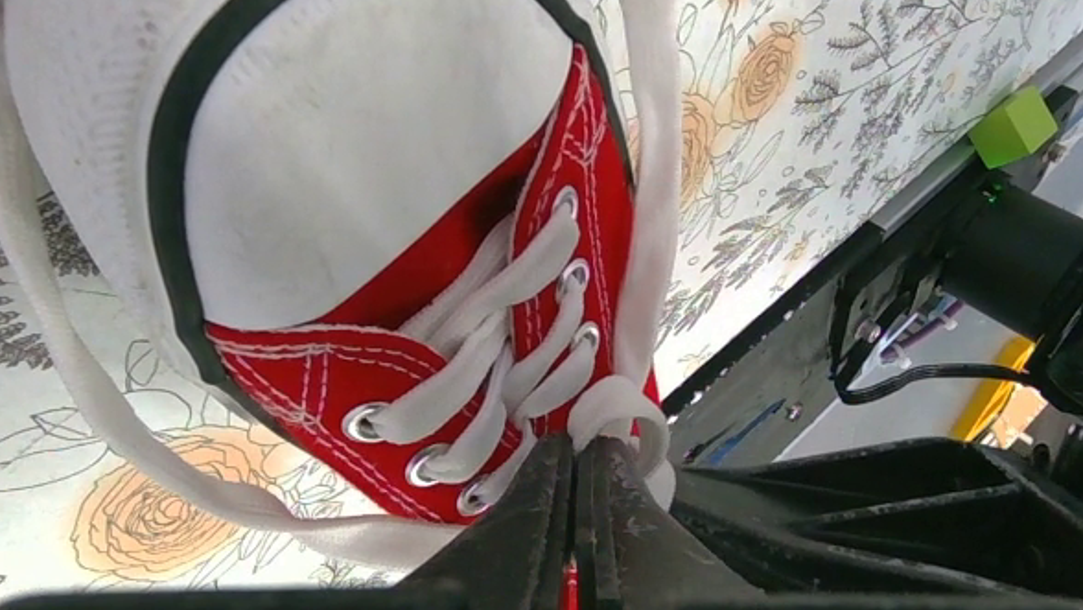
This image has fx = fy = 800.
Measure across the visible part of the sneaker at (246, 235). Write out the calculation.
Physical size ≈ 11.5 cm
Opposite edges: (0, 235), (675, 235)
Size in the image = 675 − 0 = 675 px
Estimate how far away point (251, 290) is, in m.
0.10
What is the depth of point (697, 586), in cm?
7.8
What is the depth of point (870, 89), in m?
0.28
